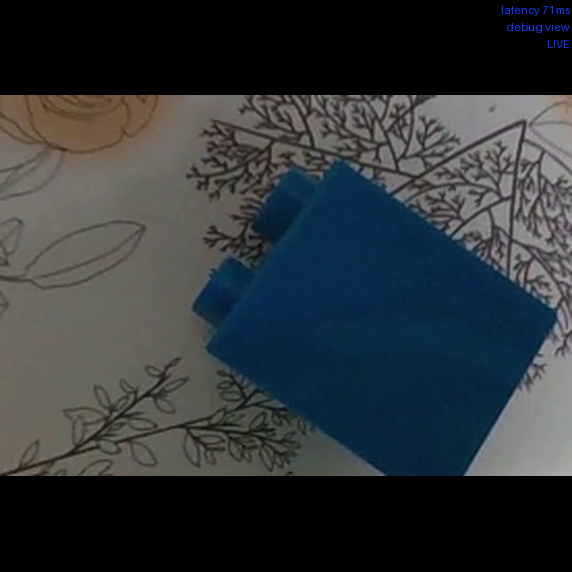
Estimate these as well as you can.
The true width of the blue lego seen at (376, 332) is 0.04m.
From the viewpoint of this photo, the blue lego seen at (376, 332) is 0.11m away.
